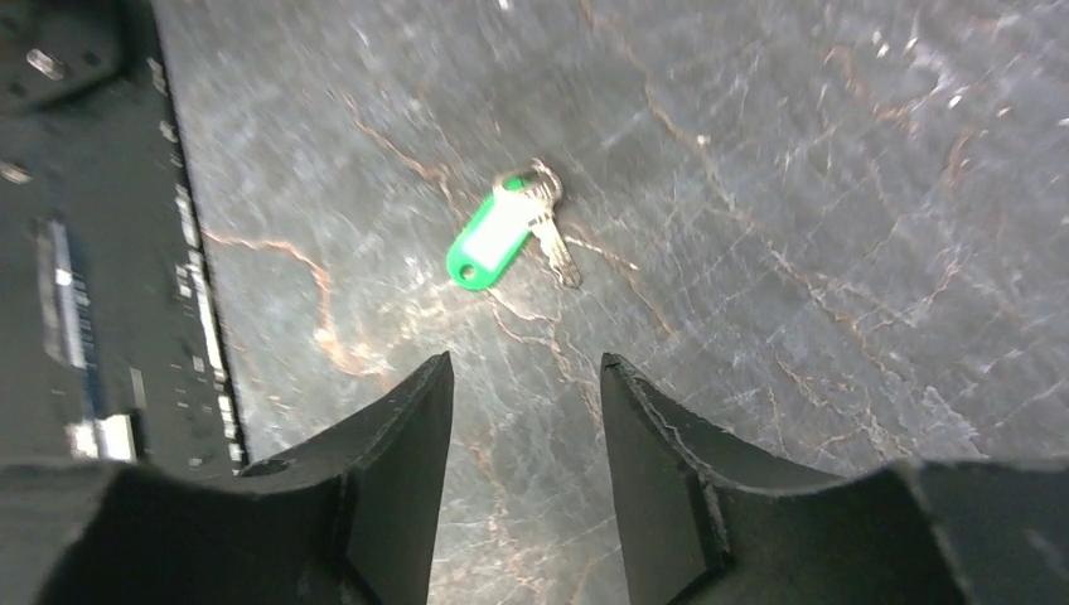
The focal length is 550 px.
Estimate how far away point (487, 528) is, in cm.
19.8
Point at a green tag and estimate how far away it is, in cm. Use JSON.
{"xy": [488, 245], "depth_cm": 21.3}
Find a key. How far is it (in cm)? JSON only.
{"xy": [536, 198], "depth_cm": 21.4}
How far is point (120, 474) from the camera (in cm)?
3.4
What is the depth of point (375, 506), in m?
0.075
